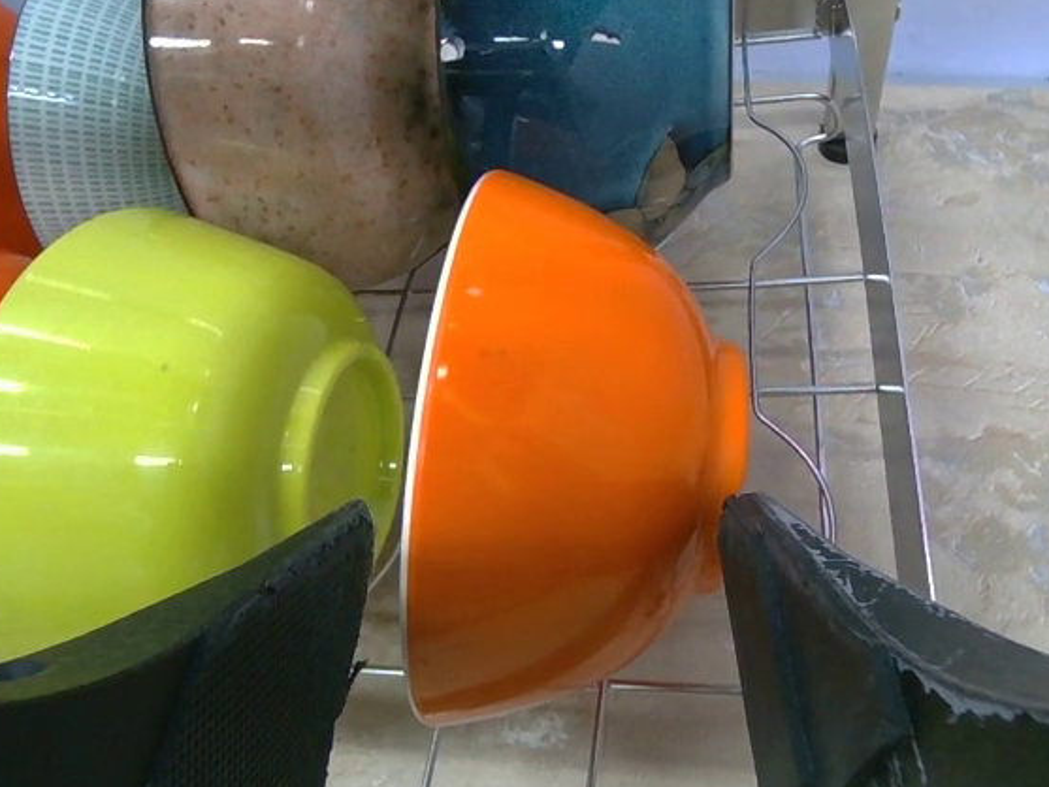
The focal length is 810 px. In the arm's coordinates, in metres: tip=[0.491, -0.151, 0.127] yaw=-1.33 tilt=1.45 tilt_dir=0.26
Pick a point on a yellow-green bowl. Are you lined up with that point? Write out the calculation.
Yellow-green bowl: at (176, 420)
Spot straight below the gripper: (559, 513)
Error right in the picture: about -0.066 m
Error up in the picture: about 0.011 m
Picture right, in the arm's axes = (cos(yaw), sin(yaw)) = (cos(-1.33), sin(-1.33)) = (0.238, -0.971)
Picture up, in the arm's axes = (-sin(yaw), cos(yaw)) = (0.971, 0.238)
Move = error right * picture right + error up * picture up = -0.066 * (0.238, -0.971) + 0.011 * (0.971, 0.238) = (-0.005, 0.067) m
New position = tip + move = (0.491, -0.151) + (-0.005, 0.067) = (0.486, -0.084) m
Distance to move = sqrt((-0.005)^2 + 0.067^2) = 0.067 m
Lined up (within 0.02 m)? 0.067 >= 0.02, so no
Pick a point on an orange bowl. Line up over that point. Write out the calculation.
Orange bowl: at (580, 415)
Spot straight below the gripper: (559, 513)
Error right in the picture: about 0.007 m
Error up in the picture: about 0.005 m
Picture right, in the arm's axes = (cos(yaw), sin(yaw)) = (cos(-1.33), sin(-1.33)) = (0.238, -0.971)
Picture up, in the arm's axes = (-sin(yaw), cos(yaw)) = (0.971, 0.238)
Move = error right * picture right + error up * picture up = 0.007 * (0.238, -0.971) + 0.005 * (0.971, 0.238) = (0.007, -0.006) m
New position = tip + move = (0.491, -0.151) + (0.007, -0.006) = (0.498, -0.157) m
Distance to move = sqrt(0.007^2 + (-0.006)^2) = 0.009 m
Lined up already (within 0.02 m)? 0.009 < 0.02, so yes
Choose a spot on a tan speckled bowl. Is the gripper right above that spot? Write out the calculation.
Tan speckled bowl: at (292, 53)
Spot straight below the gripper: (559, 513)
Error right in the picture: about -0.062 m
Error up in the picture: about 0.108 m
Picture right, in the arm's axes = (cos(yaw), sin(yaw)) = (cos(-1.33), sin(-1.33)) = (0.238, -0.971)
Picture up, in the arm's axes = (-sin(yaw), cos(yaw)) = (0.971, 0.238)
Move = error right * picture right + error up * picture up = -0.062 * (0.238, -0.971) + 0.108 * (0.971, 0.238) = (0.090, 0.086) m
New position = tip + move = (0.491, -0.151) + (0.090, 0.086) = (0.581, -0.065) m
Distance to move = sqrt(0.090^2 + 0.086^2) = 0.124 m
Lined up (within 0.02 m)? 0.124 >= 0.02, so no
